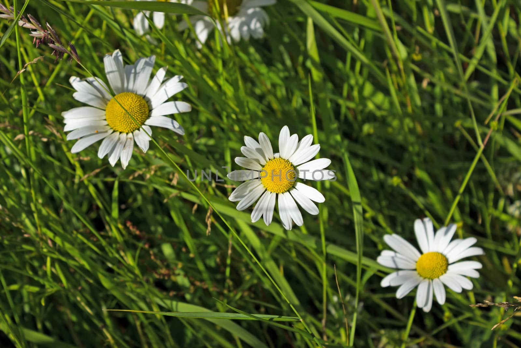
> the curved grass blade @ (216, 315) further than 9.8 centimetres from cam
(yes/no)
yes
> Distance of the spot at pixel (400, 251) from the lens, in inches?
Approximately 9.3 inches.
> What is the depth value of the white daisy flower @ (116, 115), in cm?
Approximately 20.5 centimetres.
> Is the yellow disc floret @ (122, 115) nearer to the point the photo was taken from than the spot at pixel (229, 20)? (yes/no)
yes
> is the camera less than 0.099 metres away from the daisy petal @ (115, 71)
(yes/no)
no
